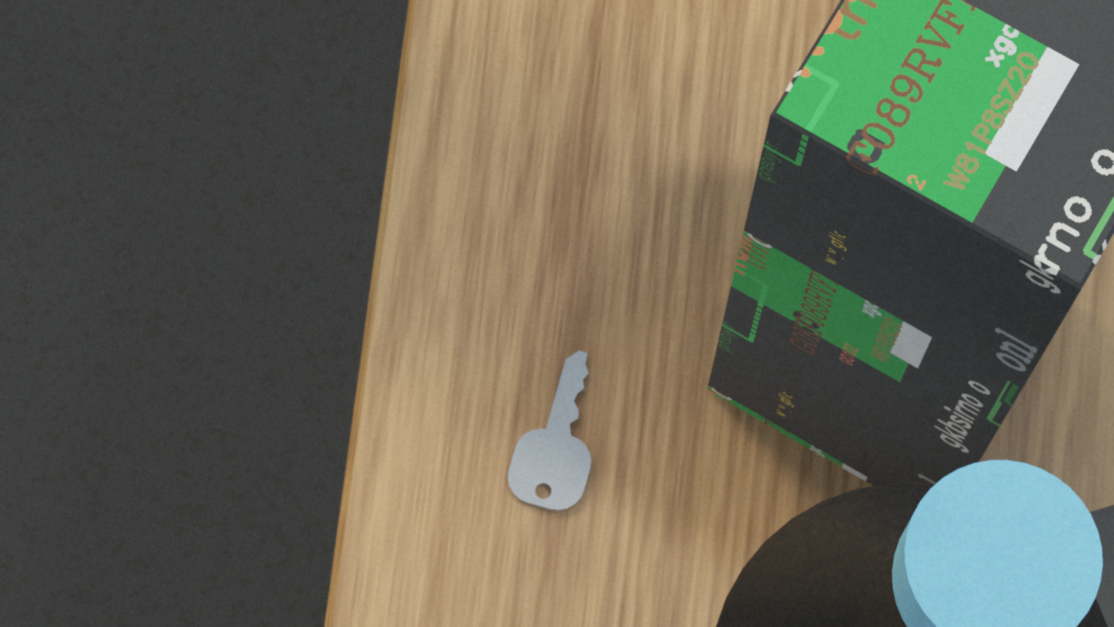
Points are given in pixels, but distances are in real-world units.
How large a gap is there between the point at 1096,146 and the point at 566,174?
236 mm

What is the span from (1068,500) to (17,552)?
1.004 m

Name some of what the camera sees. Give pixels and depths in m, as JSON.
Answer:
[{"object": "box", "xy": [921, 227], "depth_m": 0.630}]

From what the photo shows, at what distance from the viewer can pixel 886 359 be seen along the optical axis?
715mm

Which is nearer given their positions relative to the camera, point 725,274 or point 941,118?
point 941,118

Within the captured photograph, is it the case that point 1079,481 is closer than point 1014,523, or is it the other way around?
point 1014,523

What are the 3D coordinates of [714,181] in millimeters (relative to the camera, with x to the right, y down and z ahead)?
(40, -33, 834)

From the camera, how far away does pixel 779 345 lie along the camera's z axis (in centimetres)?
75.0

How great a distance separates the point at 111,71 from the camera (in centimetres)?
151.6

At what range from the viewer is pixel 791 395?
0.781 meters

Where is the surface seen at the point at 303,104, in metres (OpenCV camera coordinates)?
(-0.116, -0.095, 1.513)

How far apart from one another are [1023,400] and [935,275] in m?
0.176

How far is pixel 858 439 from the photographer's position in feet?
2.568

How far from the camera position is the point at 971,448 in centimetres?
73.9

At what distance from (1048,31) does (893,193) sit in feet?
0.141

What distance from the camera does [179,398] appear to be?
1.474 meters

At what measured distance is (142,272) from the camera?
4.887 ft

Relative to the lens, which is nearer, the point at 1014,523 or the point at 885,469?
the point at 1014,523
